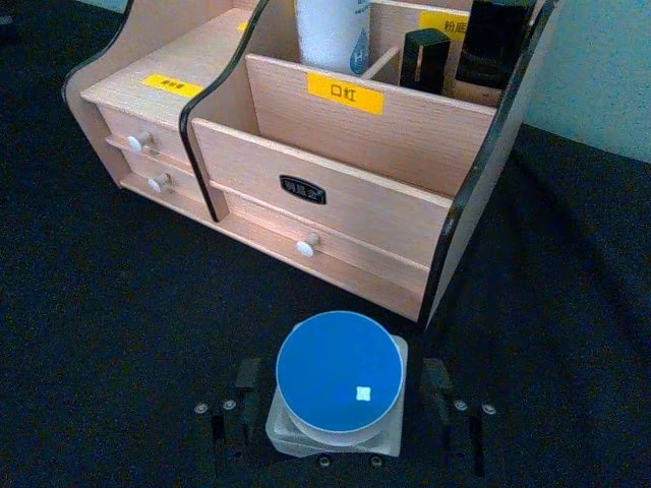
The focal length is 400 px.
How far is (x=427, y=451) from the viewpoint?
19.7 centimetres

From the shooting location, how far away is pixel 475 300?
247 millimetres

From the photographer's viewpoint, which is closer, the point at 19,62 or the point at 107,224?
the point at 107,224

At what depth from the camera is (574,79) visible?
12.83 inches

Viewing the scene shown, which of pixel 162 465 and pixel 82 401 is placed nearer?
pixel 162 465

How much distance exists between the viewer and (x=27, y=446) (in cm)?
21.0

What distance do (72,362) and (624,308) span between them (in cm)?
33.0

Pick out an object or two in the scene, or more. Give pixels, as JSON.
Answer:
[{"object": "single watermelon frost", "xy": [338, 360]}]

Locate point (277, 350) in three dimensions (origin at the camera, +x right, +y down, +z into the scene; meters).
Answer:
(-0.027, 0.063, 0.237)

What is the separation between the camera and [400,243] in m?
0.211

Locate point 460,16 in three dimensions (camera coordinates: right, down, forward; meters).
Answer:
(0.079, -0.131, 0.228)

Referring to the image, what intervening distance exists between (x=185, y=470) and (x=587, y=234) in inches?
11.24

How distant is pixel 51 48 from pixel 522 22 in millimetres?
613

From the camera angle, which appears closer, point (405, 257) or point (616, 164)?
point (405, 257)

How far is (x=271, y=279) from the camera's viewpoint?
27.0 centimetres

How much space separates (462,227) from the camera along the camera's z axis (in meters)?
0.193

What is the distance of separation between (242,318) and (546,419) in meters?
0.176

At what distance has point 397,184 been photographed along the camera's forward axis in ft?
0.620
